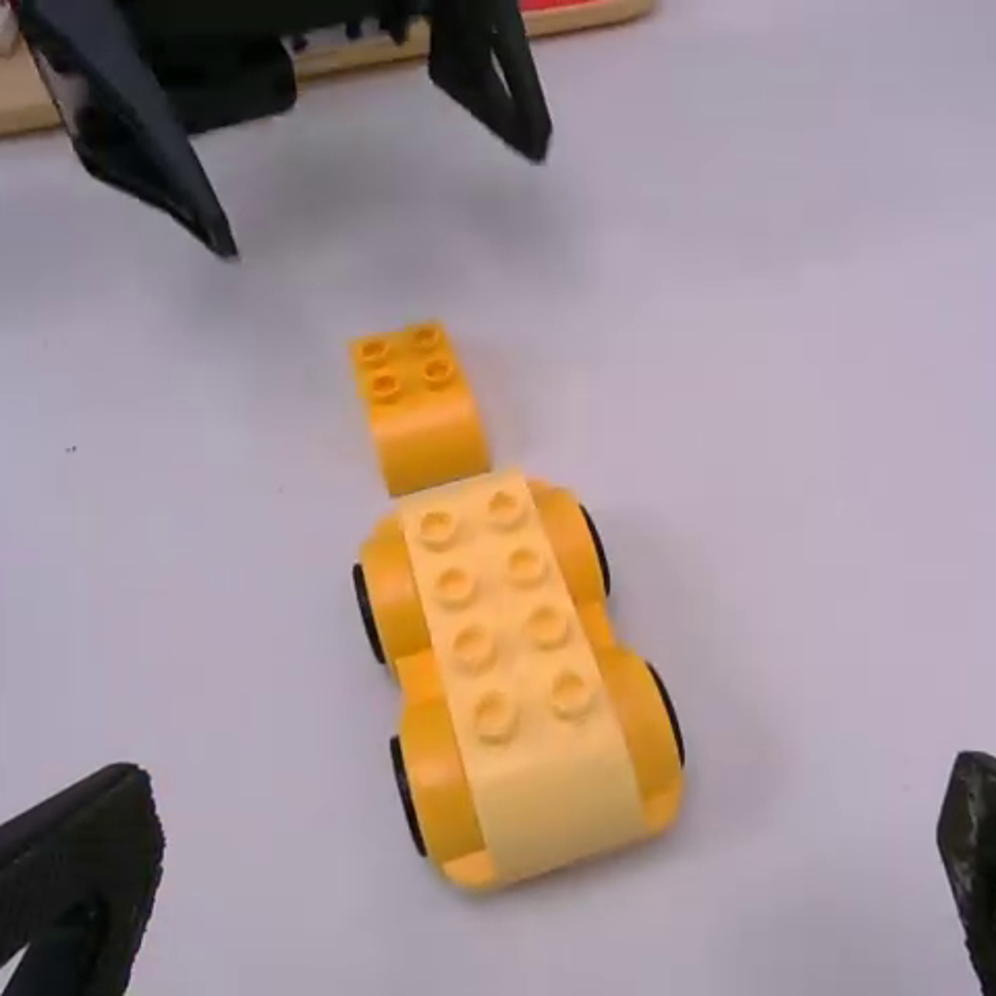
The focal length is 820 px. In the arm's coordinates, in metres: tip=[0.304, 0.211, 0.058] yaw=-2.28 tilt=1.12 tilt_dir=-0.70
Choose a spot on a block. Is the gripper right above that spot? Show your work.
Block: at (418, 405)
Going straight down, the gripper lands at: (555, 955)
Gap right in the picture ≈ -0.038 m
Gap up in the picture ≈ 0.139 m
Picture right, in the arm's axes = (cos(yaw), sin(yaw)) = (cos(-2.28), sin(-2.28)) = (-0.651, -0.759)
Picture up, in the arm's axes = (-sin(yaw), cos(yaw)) = (0.759, -0.651)
Move = gap right × picture right + gap up × picture up = -0.038 × (-0.651, -0.759) + 0.139 × (0.759, -0.651) = (0.130, -0.062) m
Goal = tip + move = (0.304, 0.211) + (0.130, -0.062) = (0.434, 0.149) m
Length of the move = √(0.130² + (-0.062)²) = 0.144 m
Lined up (within 0.02 m)? 0.144 ≥ 0.02, so no
